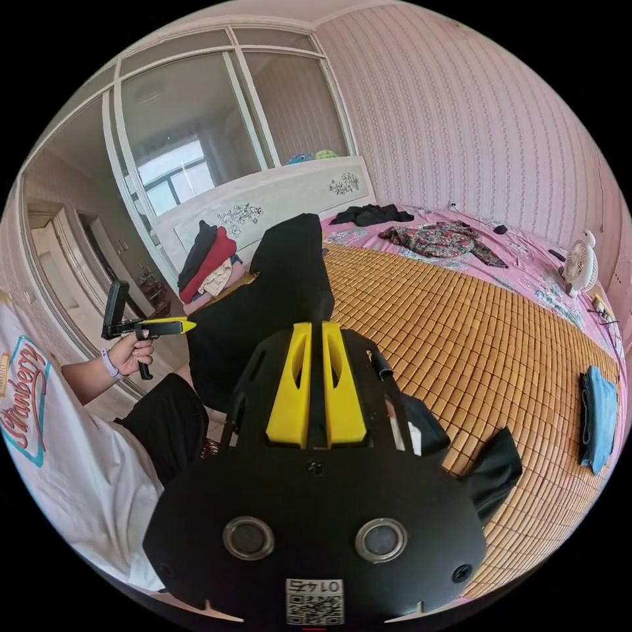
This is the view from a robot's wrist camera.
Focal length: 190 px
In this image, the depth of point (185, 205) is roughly 721 mm.
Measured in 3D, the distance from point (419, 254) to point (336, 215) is 834 mm.
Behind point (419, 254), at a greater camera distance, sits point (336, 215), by 609 mm.
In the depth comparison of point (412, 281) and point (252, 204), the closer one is point (412, 281).
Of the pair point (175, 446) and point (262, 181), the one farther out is point (262, 181).
